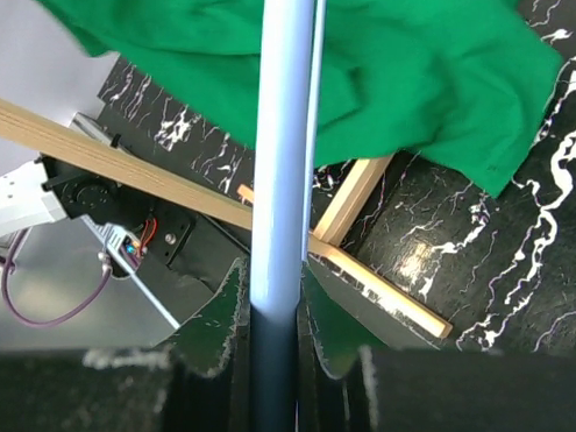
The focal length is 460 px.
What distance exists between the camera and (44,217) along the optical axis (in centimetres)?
52.0

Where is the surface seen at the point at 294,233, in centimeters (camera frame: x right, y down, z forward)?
(0.2, 0.4, 10.0)

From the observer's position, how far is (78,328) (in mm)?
656

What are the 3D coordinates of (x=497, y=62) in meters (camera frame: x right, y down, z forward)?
(0.170, -0.125, 0.369)

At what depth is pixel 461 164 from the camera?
1.308ft

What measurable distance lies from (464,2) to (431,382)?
0.406m

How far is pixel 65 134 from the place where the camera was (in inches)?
8.45

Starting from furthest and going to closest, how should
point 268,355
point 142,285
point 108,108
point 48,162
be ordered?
point 108,108 > point 142,285 > point 48,162 > point 268,355

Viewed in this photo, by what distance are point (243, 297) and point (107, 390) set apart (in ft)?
0.251

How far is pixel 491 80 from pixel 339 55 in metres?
0.130

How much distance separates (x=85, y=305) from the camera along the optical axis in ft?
2.149

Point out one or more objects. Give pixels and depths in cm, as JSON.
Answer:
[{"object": "t-shirt", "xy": [392, 55], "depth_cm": 39.7}]

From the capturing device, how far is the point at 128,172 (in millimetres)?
246

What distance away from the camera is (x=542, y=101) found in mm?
365

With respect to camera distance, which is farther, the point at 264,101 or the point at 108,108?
the point at 108,108

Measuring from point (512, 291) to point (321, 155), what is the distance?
0.198 m

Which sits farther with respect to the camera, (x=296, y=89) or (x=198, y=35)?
(x=198, y=35)

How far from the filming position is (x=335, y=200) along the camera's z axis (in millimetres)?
425
